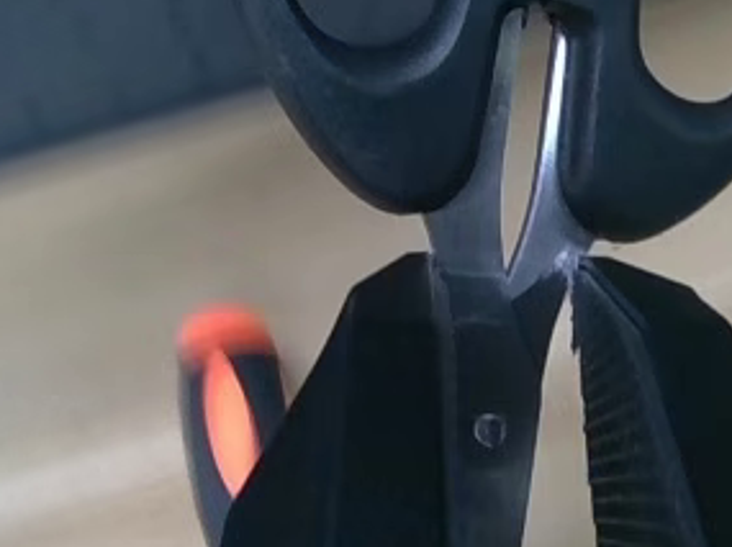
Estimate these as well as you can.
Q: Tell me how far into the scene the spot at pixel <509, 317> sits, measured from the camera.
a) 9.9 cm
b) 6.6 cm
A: a)
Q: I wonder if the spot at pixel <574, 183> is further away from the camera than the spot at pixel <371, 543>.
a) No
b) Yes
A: b)
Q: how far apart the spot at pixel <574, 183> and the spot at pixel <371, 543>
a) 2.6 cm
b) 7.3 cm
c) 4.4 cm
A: c)
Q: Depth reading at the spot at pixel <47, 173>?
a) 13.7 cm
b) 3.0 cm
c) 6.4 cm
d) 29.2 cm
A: d)
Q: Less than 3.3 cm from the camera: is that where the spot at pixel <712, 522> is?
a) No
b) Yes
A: a)
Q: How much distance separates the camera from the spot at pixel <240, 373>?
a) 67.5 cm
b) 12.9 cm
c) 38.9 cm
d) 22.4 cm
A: d)
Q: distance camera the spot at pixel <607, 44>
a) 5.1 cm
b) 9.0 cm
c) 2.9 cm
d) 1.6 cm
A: b)
